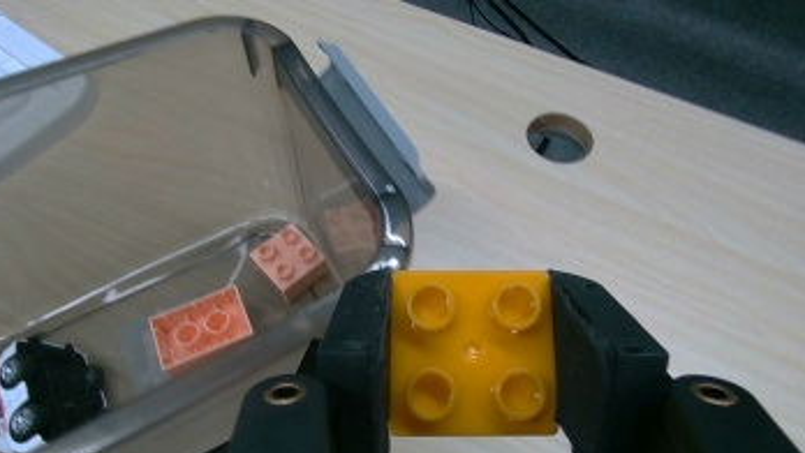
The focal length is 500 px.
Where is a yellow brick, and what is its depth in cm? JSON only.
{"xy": [470, 317], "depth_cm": 9.7}
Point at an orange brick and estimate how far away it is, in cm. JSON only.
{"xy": [207, 324], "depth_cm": 26.5}
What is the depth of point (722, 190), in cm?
35.3
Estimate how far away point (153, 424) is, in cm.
14.6
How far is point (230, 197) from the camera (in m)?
0.31
